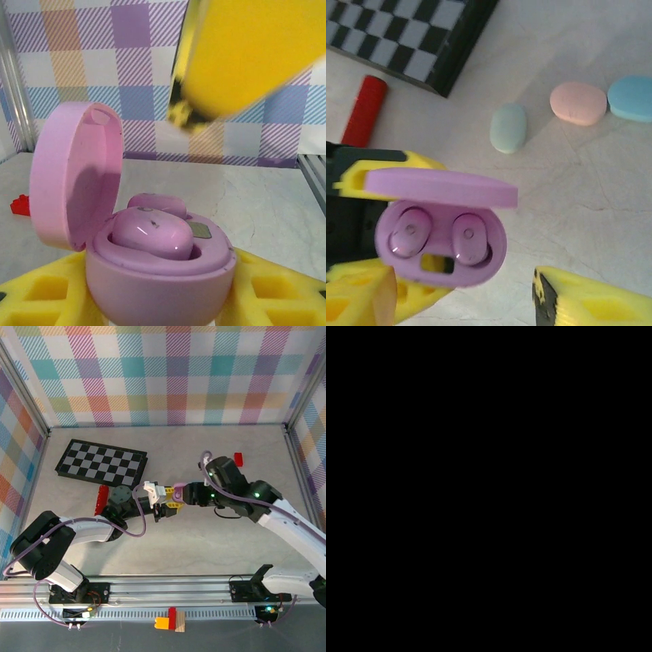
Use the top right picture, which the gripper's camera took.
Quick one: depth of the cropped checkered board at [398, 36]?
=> about 423 mm
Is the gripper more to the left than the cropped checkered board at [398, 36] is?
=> no
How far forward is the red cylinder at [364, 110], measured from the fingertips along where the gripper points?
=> about 372 mm
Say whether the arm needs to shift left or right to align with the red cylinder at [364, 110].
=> left
